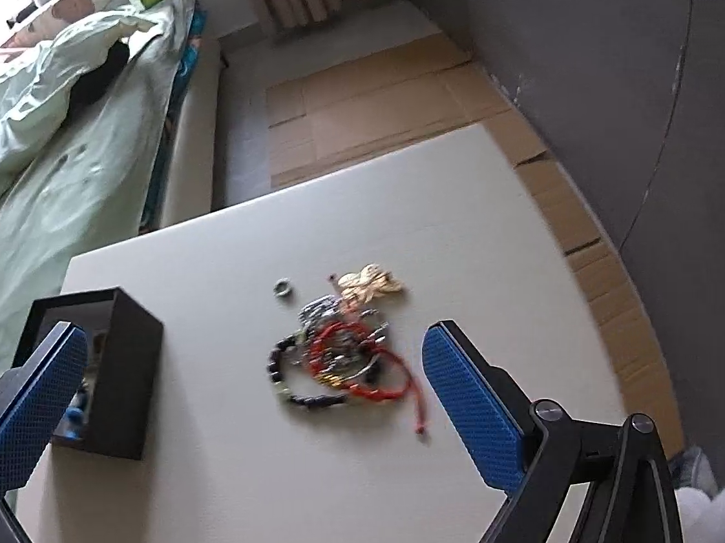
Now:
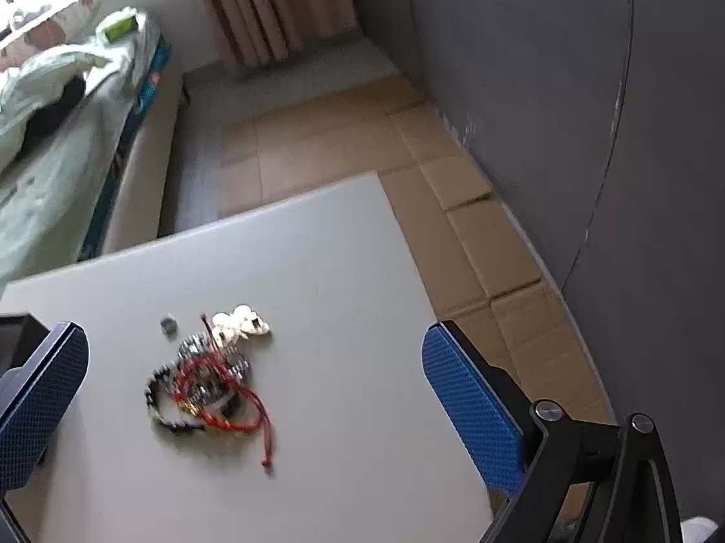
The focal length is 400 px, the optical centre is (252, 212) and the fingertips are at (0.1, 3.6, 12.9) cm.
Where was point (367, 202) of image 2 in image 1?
[480, 151]
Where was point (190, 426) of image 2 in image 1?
[328, 399]
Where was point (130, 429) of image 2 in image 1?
[253, 407]
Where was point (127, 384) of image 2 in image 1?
[247, 358]
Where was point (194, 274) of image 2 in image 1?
[305, 231]
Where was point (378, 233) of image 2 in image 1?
[499, 180]
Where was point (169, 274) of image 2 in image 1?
[275, 232]
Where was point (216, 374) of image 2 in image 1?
[356, 340]
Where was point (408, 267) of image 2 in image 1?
[536, 214]
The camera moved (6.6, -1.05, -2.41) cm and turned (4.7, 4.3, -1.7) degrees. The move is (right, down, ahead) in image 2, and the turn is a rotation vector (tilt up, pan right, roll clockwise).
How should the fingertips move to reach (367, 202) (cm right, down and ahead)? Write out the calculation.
In image 1: (480, 151)
Lens distortion: too large to triangulate
Depth by eye ≈ 31.6 cm
Right of the camera ≈ 9.4 cm
Down from the camera ≈ -0.8 cm
From the fingertips = (right, down, depth) − fingertips = (9.4, -0.8, 31.6) − (0.1, 3.6, 12.9) = (9.3, -4.4, 18.7) cm
Between the fingers? no
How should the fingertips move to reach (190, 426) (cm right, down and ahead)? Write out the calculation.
In image 1: (328, 399)
Lens distortion: too large to triangulate
Depth by eye ≈ 23.0 cm
Right of the camera ≈ -4.0 cm
Down from the camera ≈ 13.8 cm
From the fingertips = (right, down, depth) − fingertips = (-4.0, 13.8, 23.0) − (0.1, 3.6, 12.9) = (-4.1, 10.2, 10.1) cm
Between the fingers? no
